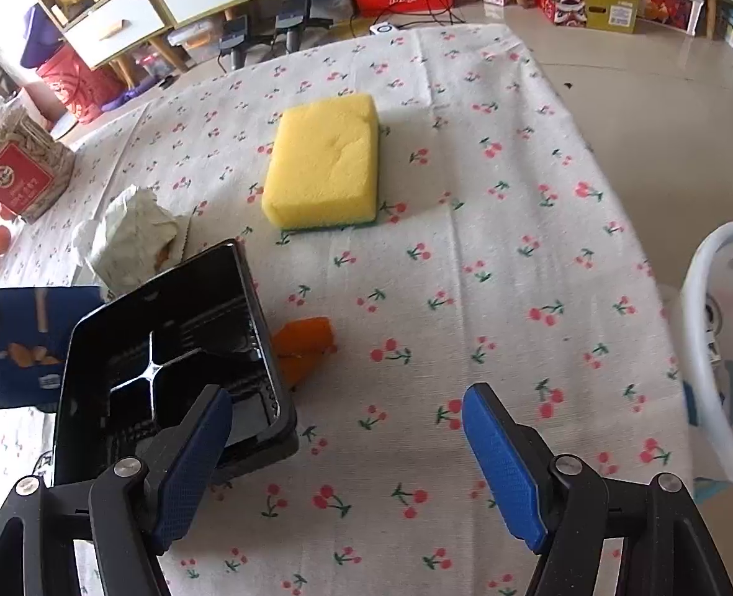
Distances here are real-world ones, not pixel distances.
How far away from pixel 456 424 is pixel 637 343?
0.333ft

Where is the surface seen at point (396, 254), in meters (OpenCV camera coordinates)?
(0.016, -0.023, 0.199)

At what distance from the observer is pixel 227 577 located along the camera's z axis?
14.6 cm

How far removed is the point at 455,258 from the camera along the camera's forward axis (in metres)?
0.19

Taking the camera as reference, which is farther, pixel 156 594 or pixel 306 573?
pixel 306 573

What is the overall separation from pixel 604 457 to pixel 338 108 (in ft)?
0.78

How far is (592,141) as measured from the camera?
1.883 feet

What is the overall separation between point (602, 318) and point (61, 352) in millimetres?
290

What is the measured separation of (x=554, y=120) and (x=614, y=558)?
0.866 ft

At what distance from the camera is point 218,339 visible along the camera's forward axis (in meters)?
0.17

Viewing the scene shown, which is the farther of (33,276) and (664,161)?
(664,161)

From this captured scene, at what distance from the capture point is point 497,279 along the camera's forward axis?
0.18m

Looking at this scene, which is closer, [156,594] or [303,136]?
[156,594]

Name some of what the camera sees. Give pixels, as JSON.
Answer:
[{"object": "empty black plastic tray", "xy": [171, 351]}]

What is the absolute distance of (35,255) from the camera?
28.8cm

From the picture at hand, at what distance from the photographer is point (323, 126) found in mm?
209

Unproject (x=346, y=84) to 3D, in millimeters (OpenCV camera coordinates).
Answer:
(-15, -168, 268)

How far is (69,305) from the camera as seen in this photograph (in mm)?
174
